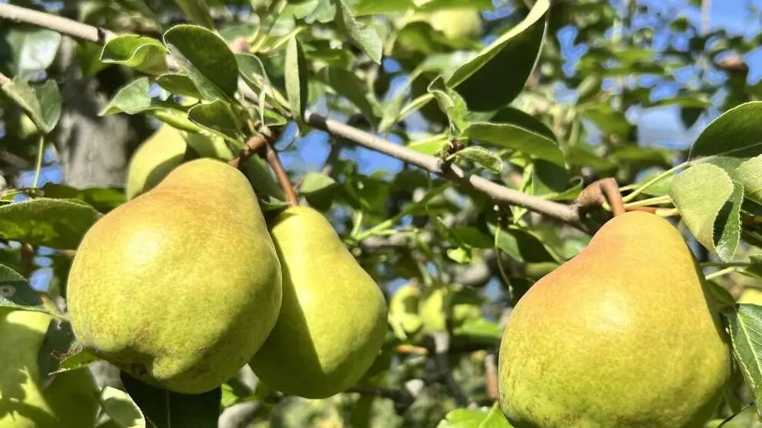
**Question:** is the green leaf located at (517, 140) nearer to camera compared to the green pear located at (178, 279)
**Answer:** no

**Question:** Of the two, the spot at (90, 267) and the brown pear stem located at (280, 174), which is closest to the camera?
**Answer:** That would be the spot at (90, 267).

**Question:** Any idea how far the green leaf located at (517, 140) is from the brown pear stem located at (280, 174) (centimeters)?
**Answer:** 10.6 cm

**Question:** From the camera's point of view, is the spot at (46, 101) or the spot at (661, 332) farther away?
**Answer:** The spot at (46, 101) is deeper.

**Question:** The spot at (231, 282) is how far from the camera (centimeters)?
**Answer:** Its depth is about 41.7 cm.

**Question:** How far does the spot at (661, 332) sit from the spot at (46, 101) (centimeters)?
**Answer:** Around 31.6 cm.

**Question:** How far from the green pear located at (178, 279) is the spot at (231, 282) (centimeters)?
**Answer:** ~1.9 cm

